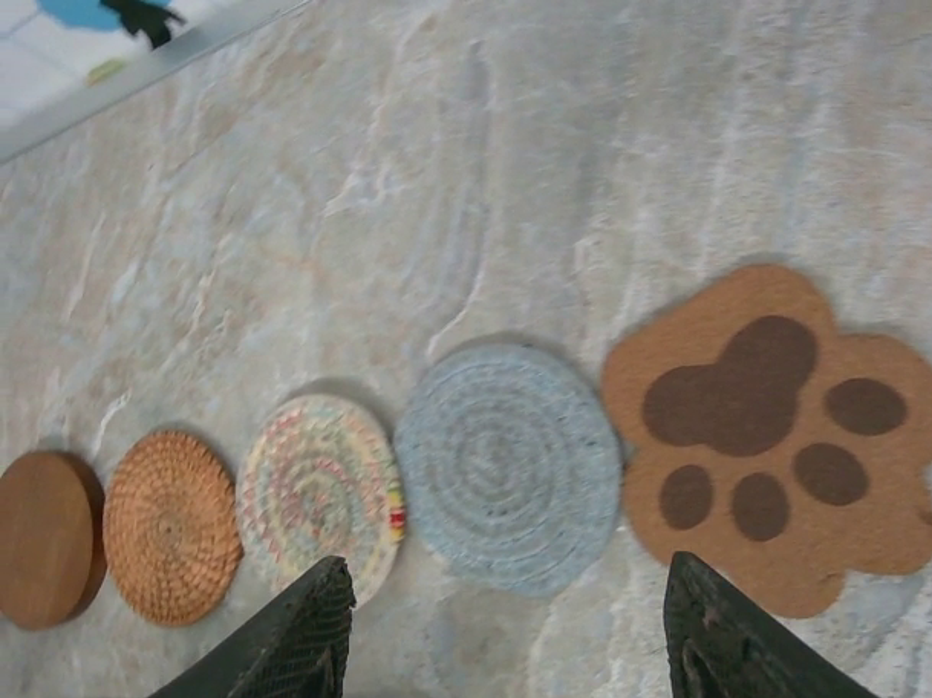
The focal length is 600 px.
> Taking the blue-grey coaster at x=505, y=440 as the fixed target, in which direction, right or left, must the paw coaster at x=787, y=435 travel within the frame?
left
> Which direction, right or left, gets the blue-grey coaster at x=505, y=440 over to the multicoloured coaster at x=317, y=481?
left
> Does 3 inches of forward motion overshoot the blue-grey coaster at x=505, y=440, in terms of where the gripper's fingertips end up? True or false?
False.
